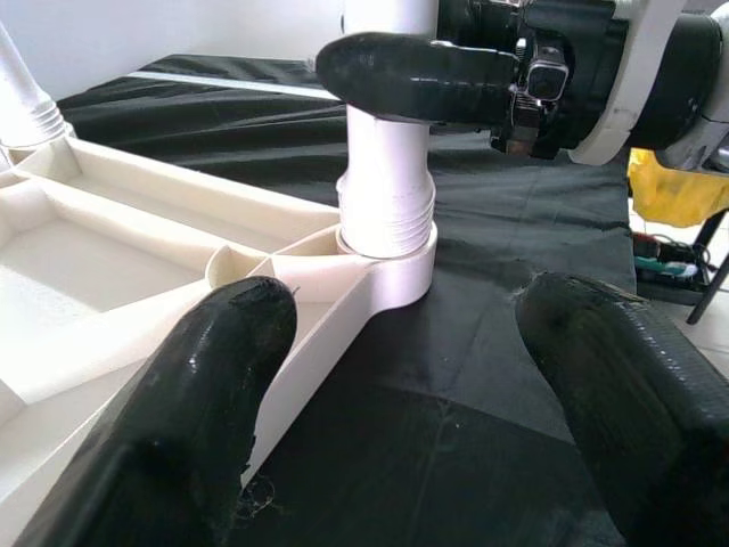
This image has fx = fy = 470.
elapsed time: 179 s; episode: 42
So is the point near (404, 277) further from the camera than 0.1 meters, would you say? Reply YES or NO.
YES.
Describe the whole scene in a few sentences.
Two dark gripper fingers reach in from the bottom of the view toward a white ribbed structure with upright white posts, which rests on a black sheet. Another robotic gripper with dark fingers reaches in from the upper right, in front of one of the posts. A yellow item and some cables are visible in the background on the right.
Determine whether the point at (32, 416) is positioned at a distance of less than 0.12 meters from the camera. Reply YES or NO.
NO.
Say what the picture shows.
Robot grippers with dark fingers are near a white, ribbed structure with upright posts on a black-covered surface.
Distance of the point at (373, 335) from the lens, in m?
0.265 meters.
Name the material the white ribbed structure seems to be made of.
White plastic
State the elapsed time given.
The elapsed time is 179 s.
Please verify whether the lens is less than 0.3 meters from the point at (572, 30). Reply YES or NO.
YES.
